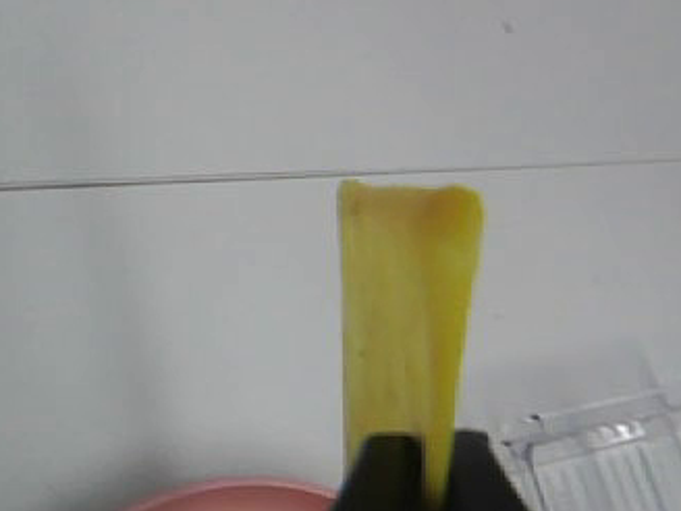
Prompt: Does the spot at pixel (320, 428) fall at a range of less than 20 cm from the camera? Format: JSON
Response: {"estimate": false}

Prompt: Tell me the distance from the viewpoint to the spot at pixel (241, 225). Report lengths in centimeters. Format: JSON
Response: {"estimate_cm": 47.4}

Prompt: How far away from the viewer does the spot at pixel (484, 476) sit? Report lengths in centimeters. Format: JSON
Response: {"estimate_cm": 10.3}

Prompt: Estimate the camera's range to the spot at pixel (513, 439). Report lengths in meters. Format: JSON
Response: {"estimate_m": 0.436}

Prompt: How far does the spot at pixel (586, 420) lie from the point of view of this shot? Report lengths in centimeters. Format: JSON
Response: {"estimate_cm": 45.6}

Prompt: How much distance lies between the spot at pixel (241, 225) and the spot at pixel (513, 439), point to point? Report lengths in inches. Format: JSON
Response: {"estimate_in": 6.1}

